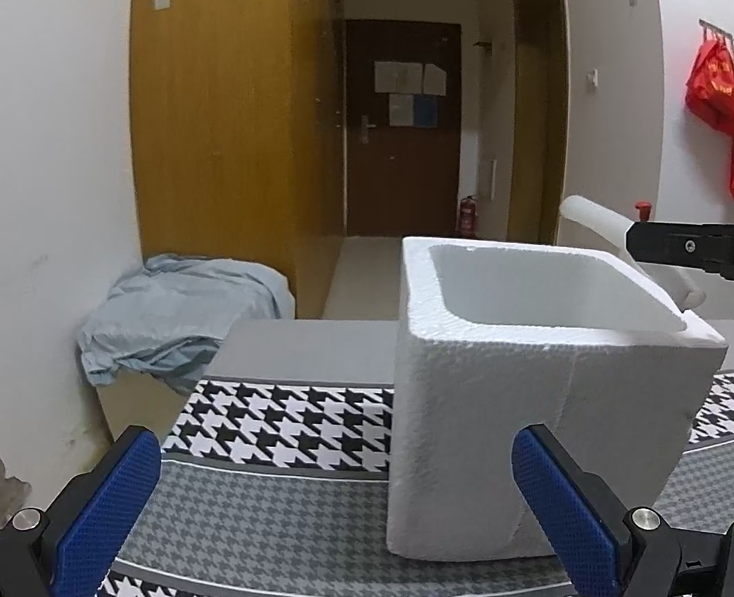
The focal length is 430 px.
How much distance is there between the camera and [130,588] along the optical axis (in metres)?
0.19

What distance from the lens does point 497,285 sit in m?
0.32

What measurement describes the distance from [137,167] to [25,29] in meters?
0.71

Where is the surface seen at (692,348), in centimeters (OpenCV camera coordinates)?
(16.3, 2.4, 16.5)

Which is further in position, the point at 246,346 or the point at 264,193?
the point at 264,193

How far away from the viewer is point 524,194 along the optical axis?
9.046ft

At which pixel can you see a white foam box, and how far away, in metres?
(525, 403), 0.179 metres

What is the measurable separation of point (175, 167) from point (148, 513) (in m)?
1.33

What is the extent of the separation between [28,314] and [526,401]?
113.1 centimetres

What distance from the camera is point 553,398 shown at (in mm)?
178

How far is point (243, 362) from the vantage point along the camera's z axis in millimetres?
462

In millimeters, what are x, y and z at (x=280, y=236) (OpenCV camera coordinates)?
(-291, -210, 1417)

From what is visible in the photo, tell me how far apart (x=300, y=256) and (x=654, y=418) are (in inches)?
58.96

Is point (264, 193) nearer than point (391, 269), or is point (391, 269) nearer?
point (264, 193)

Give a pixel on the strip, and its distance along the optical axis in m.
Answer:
[598,223], 0.207 m

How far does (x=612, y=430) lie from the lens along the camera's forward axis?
0.18 metres

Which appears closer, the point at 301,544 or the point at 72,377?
the point at 301,544

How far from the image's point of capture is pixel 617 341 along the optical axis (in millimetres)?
171

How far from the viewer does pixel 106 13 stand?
0.96 metres
